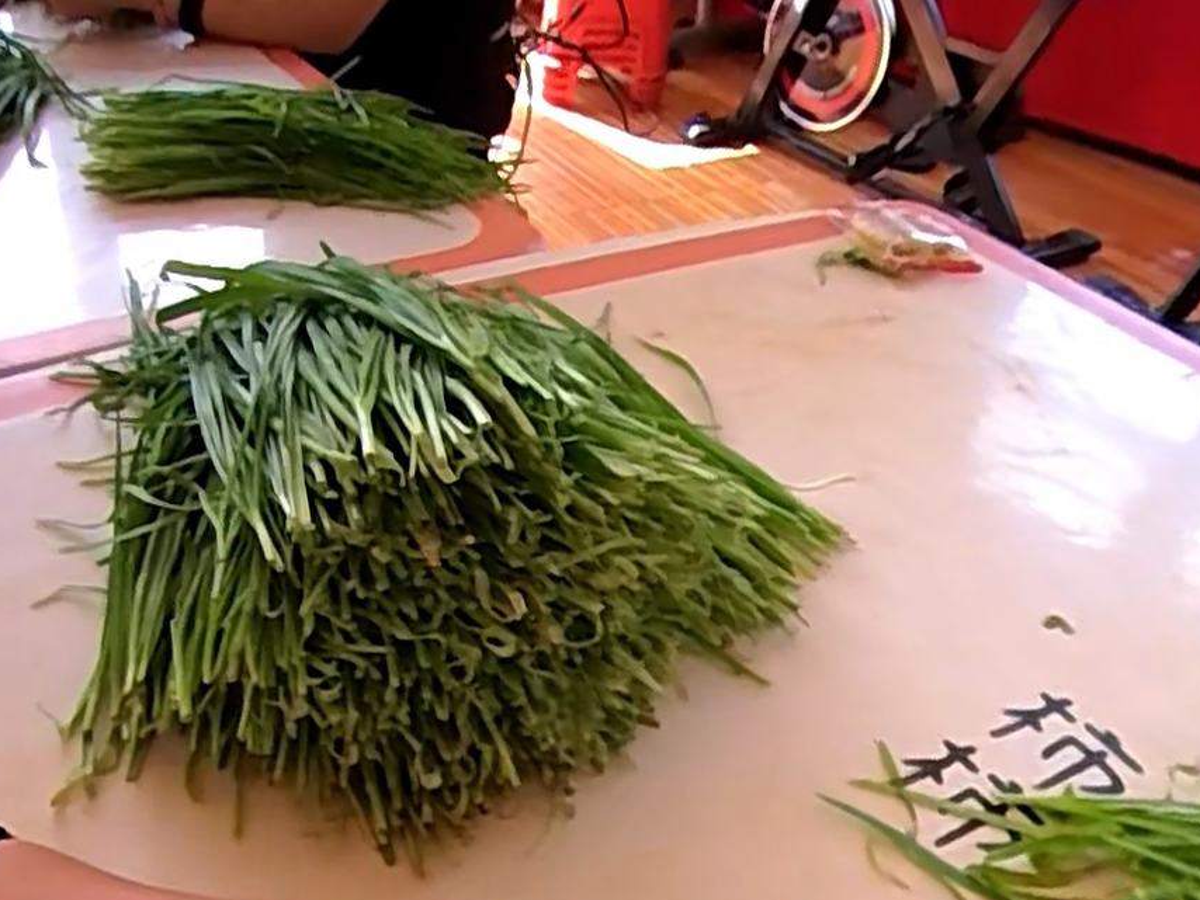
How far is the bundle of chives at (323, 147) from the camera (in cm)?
82.4
